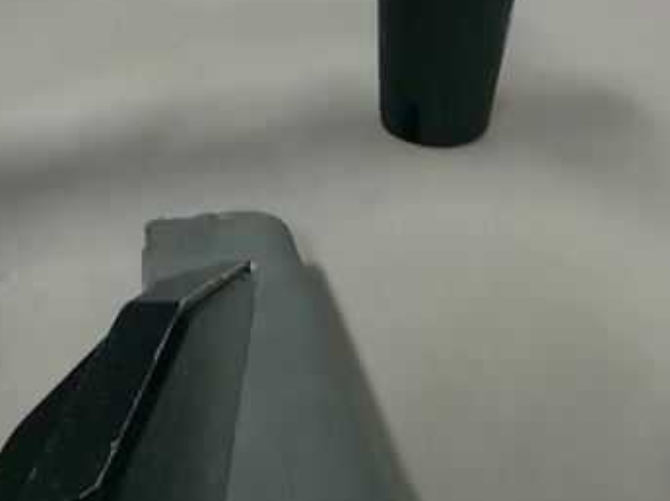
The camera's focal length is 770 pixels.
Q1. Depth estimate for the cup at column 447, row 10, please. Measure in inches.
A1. 12.5in

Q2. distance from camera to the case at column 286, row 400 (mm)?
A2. 229mm

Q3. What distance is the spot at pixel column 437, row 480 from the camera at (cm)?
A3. 22.3cm

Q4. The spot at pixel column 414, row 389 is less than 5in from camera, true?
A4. No

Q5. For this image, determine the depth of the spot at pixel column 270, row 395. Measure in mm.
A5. 230mm

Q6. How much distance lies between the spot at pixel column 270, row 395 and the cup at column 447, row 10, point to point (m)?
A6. 0.183m

